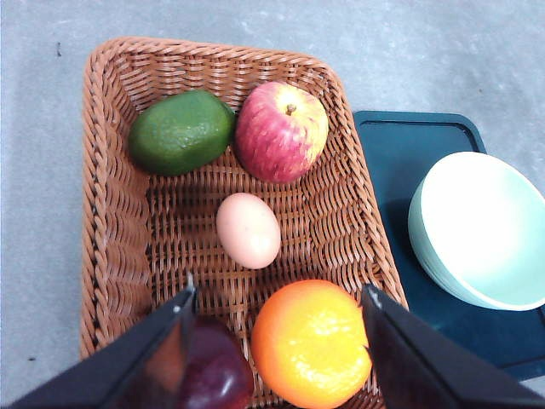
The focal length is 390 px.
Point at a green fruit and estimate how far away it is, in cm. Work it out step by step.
Pixel: (184, 131)
Edge pixels: (133, 157), (230, 108)
Size in pixels = sqrt((230 - 133)^2 + (157 - 108)^2) = 109 px
True size: about 8.0 cm
Depth = focal length * true size / size in pixels = 390 * 8.0 / 109 = 28.6 cm
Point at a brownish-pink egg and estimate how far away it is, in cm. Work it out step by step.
Pixel: (247, 223)
Edge pixels: (231, 195), (266, 266)
Size in pixels = sqrt((266 - 231)^2 + (266 - 195)^2) = 79 px
True size: about 5.7 cm
Depth = focal length * true size / size in pixels = 390 * 5.7 / 79 = 28.1 cm
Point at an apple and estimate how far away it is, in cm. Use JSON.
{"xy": [283, 128], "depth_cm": 27.3}
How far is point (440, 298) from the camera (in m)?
0.350
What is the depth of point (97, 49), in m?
0.273
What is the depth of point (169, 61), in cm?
29.9
